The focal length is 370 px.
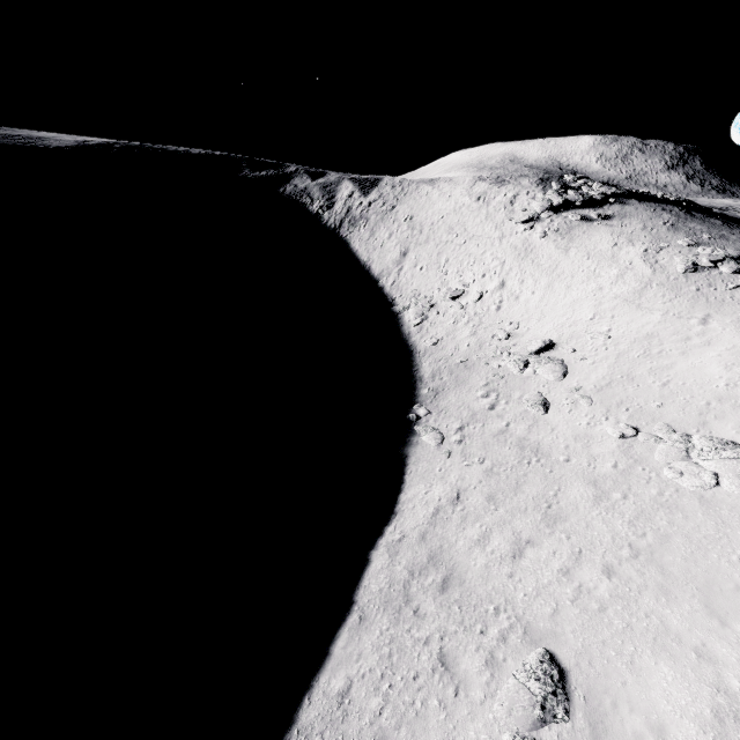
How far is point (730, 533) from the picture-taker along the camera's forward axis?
1013 cm

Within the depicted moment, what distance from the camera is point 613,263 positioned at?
2642 cm

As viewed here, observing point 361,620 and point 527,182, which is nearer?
point 361,620

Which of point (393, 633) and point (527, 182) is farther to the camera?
point (527, 182)

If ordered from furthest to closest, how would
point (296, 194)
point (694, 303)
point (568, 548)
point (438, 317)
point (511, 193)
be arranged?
point (296, 194), point (511, 193), point (438, 317), point (694, 303), point (568, 548)

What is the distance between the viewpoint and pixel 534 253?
29516 millimetres

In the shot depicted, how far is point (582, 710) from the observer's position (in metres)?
7.25

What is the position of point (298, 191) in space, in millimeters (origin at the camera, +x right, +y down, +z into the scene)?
(-8078, -20293, 42031)

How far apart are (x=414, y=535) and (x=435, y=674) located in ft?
14.3

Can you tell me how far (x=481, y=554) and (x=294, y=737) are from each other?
6539 millimetres

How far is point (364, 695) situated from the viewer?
26.0ft

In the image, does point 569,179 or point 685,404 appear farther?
point 569,179

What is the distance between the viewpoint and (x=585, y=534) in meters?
11.3

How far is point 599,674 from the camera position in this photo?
7.78 m

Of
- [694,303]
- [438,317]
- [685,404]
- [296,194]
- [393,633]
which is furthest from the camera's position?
[296,194]

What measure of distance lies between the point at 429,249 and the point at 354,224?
9.38 metres

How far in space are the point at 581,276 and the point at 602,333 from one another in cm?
701

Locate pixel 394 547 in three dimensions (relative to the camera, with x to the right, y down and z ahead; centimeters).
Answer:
(80, 574, 1197)

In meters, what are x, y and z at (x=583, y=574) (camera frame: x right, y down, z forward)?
(5.81, 5.55, 10.07)

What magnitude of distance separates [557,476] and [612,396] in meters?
6.22

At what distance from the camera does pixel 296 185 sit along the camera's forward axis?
4250cm

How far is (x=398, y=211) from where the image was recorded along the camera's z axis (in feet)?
126

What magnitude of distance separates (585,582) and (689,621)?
6.87 ft
